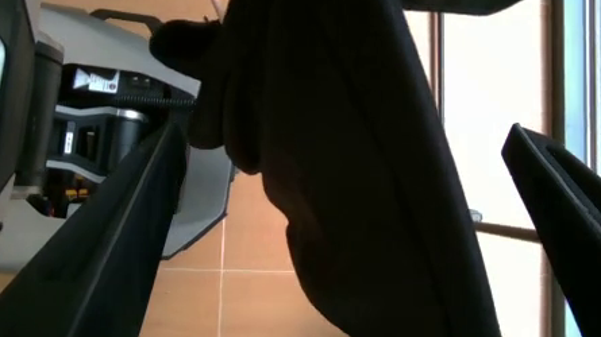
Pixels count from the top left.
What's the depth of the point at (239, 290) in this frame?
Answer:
1.192 m
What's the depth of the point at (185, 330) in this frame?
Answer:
1.168 m
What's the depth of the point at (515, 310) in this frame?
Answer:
1.196 m
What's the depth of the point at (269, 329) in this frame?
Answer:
1.200 m
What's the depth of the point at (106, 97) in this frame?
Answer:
0.951 m
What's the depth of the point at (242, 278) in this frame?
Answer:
1.196 m
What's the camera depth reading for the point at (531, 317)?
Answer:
1.198 m
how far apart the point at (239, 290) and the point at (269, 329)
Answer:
0.135 m
